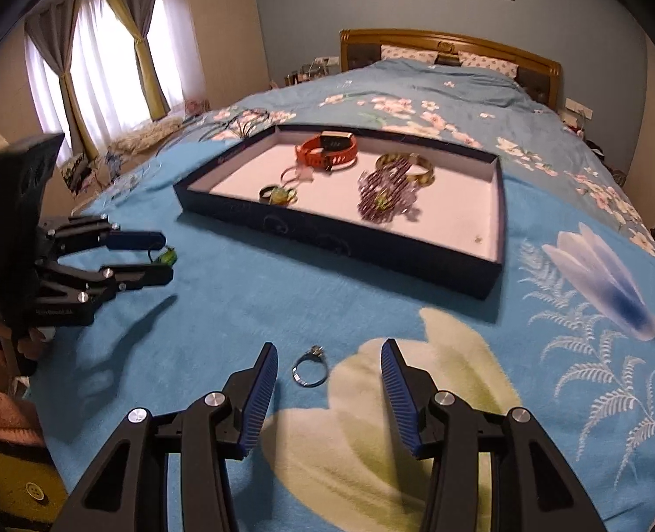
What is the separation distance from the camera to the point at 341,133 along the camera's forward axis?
0.957 feet

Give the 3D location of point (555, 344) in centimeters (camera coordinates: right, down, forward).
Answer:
(14.1, 4.6, 11.6)

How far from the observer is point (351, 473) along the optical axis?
91 millimetres

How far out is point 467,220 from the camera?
0.202 meters

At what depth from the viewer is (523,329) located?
12.8 centimetres

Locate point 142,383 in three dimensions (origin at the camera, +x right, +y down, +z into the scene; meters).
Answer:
(-0.115, 0.071, 0.126)

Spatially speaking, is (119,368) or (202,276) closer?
(119,368)

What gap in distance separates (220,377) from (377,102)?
2.484 ft

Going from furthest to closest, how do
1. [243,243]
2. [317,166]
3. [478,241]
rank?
1. [317,166]
2. [243,243]
3. [478,241]

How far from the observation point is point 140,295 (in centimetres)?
17.8

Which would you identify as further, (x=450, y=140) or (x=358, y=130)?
(x=450, y=140)

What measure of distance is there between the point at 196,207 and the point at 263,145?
0.152 m

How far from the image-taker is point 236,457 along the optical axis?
0.060m

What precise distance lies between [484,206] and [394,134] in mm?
135

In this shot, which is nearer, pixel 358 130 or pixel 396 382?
pixel 396 382

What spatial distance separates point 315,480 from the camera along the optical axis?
90 millimetres

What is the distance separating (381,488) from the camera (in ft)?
0.274

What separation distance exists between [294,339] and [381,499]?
0.095 m

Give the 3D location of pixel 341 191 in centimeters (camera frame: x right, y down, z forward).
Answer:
(1.3, -7.0, 24.4)

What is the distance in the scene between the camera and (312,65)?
2056 millimetres

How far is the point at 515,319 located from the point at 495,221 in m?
0.086

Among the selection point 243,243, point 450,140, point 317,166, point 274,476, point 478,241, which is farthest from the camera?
point 450,140

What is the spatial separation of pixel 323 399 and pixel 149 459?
87mm
